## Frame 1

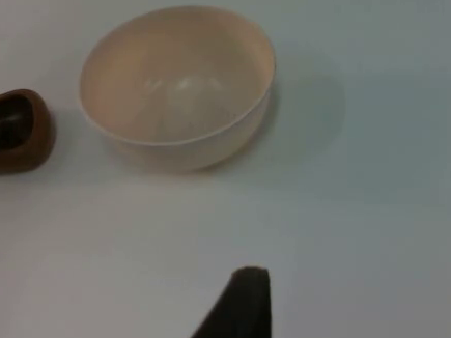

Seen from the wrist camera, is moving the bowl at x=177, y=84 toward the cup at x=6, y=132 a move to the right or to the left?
left
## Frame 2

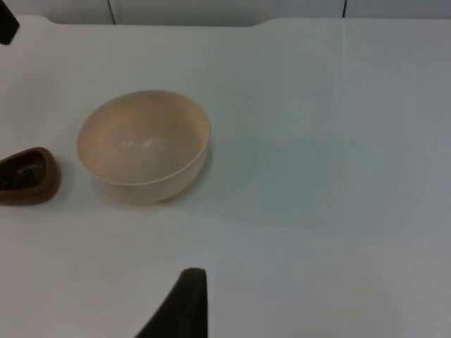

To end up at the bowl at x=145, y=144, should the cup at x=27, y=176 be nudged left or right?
right
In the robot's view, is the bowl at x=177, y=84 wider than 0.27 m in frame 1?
no
